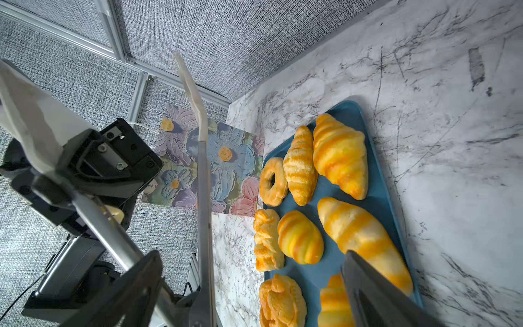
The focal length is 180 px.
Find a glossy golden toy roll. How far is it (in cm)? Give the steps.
Position in the image: (300, 241)
Endpoints: (286, 255), (314, 224)
Size in the image = √((314 - 286)² + (255 - 224)²) = 42 px
Real size ≈ 6.5 cm
Depth = focal length · real size / size in the image = 180 · 6.5 / 42 = 27.9 cm
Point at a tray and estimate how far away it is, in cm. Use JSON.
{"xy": [311, 276], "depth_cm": 29.6}
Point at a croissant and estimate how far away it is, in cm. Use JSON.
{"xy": [340, 150], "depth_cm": 25.1}
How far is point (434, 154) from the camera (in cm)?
20.3
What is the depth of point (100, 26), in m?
0.603
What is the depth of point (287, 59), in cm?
54.9
